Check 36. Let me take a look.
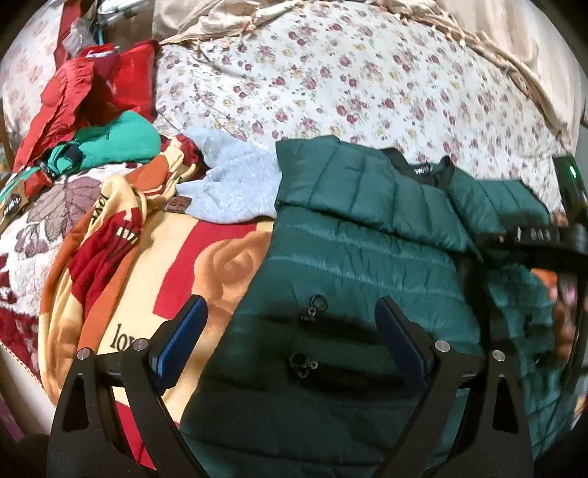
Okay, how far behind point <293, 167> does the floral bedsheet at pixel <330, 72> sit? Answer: 131 mm
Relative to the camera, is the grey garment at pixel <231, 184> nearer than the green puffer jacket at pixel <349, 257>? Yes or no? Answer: No
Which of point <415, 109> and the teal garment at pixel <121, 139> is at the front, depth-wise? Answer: The teal garment at pixel <121, 139>
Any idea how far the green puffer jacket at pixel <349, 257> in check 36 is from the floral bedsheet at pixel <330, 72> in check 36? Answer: 446 mm
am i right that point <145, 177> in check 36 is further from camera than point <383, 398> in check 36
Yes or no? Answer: Yes
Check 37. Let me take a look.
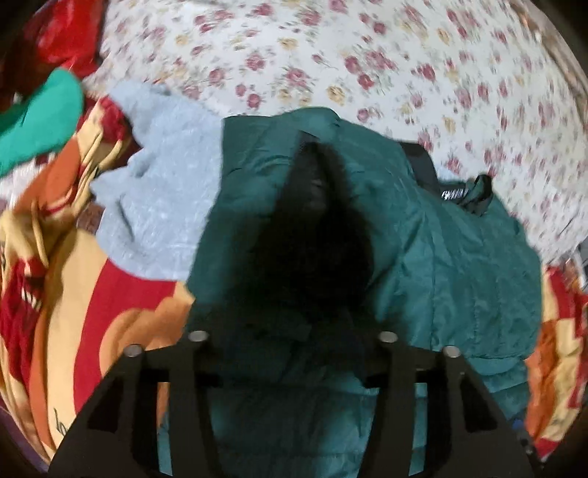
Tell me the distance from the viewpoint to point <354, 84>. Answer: 234 mm
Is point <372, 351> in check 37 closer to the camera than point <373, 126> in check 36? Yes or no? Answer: Yes
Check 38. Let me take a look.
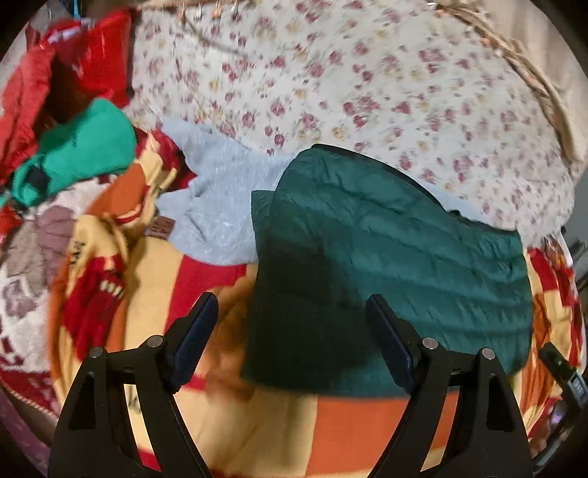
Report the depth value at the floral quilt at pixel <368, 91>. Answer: 333 mm
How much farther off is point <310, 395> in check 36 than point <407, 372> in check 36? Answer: 38 mm
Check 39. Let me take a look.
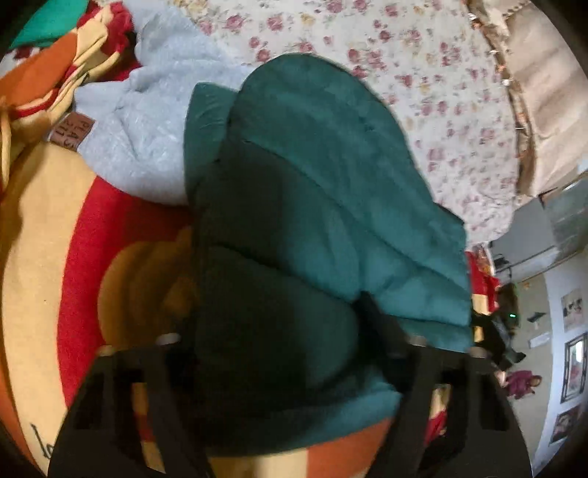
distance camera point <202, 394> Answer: 68 mm
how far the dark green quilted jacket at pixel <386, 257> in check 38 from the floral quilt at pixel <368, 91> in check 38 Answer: 326 mm
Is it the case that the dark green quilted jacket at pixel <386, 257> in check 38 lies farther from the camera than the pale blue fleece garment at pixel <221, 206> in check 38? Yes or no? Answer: No
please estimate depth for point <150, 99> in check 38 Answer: 347 mm
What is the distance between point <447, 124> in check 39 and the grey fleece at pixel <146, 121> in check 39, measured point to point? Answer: 518 mm
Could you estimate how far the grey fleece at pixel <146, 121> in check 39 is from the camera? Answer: 140 mm
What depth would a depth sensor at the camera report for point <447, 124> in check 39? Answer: 349 mm
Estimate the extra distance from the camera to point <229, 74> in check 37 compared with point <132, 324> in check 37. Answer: 97 mm
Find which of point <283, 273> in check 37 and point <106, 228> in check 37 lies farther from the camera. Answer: Point <106, 228> in check 37
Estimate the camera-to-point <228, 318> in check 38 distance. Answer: 223 mm
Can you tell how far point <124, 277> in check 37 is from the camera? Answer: 160 mm
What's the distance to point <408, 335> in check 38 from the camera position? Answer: 75 mm
